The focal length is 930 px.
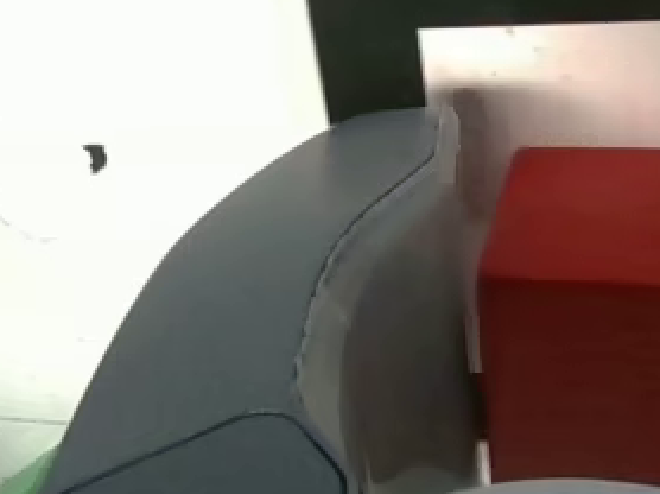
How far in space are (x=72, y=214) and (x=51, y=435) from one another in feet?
0.219

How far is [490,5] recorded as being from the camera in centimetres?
14.2

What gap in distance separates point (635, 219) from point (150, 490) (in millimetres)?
81

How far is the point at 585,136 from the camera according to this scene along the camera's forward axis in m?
0.148

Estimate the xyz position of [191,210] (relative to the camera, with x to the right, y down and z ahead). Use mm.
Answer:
(-26, -7, 182)

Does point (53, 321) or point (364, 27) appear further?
point (53, 321)

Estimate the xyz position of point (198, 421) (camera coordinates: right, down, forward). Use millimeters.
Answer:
(-11, 14, 79)

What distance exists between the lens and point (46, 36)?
0.559 ft

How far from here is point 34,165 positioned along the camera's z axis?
18.7cm

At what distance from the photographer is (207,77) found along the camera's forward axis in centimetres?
16.5

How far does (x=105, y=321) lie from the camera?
205 mm

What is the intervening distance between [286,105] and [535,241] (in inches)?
2.22

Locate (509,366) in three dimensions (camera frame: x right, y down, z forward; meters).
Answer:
(0.025, 0.017, 0.127)

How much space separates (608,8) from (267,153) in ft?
0.216

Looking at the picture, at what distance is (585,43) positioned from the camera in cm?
14.0

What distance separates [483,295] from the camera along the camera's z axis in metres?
0.122

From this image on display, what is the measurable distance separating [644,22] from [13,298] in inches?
5.67

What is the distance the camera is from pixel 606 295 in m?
0.117

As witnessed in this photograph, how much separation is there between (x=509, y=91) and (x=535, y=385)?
49 millimetres

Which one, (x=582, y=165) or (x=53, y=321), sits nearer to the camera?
(x=582, y=165)
